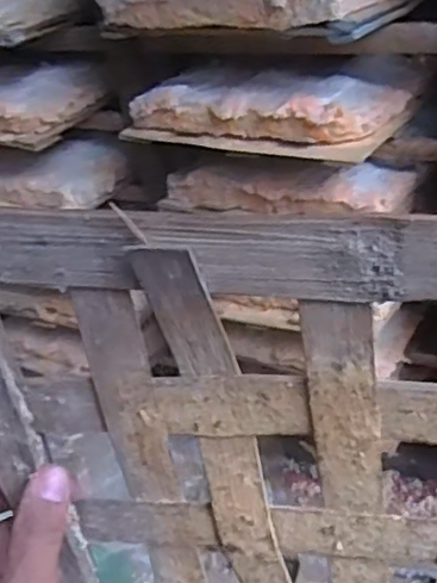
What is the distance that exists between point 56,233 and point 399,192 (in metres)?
0.387

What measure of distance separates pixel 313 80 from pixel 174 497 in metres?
0.393

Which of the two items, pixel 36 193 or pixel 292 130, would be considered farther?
pixel 36 193

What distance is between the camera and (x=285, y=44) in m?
0.615

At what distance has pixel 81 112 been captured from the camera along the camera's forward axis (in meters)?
0.701

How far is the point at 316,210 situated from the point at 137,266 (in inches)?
13.95

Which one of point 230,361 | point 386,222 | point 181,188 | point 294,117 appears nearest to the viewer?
point 386,222

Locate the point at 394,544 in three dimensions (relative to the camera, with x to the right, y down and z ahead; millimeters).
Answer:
(80, 115, 299)

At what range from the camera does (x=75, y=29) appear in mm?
675

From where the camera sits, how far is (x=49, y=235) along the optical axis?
266 millimetres

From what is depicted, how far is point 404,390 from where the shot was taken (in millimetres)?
259

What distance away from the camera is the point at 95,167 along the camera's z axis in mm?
737

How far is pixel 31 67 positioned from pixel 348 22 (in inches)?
14.70

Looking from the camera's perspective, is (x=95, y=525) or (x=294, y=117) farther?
(x=294, y=117)

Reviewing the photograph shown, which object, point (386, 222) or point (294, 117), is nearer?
point (386, 222)

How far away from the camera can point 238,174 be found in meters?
0.617

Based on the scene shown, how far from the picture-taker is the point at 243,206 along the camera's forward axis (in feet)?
2.066

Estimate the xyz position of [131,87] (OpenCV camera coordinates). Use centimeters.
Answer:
(-7.8, -19.1, 68.7)

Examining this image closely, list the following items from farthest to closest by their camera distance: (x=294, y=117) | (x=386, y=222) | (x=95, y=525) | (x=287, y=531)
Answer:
(x=294, y=117) > (x=95, y=525) > (x=287, y=531) > (x=386, y=222)

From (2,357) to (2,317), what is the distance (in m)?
0.018

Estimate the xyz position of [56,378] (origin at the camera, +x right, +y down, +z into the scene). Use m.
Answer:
(-0.067, 0.038, 0.306)

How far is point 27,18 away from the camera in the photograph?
0.650 meters

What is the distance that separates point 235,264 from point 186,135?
37.1 cm
